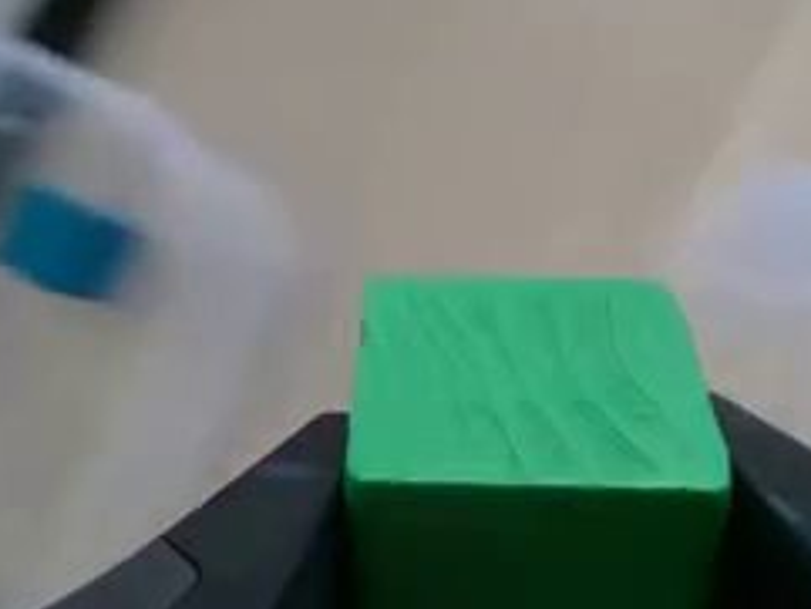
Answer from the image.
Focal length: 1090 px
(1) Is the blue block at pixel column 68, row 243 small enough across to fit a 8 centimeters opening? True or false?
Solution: True
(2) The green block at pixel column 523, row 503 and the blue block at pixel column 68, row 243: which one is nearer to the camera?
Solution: The green block
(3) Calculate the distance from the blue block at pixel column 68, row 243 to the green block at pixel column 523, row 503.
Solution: 30.4 centimeters
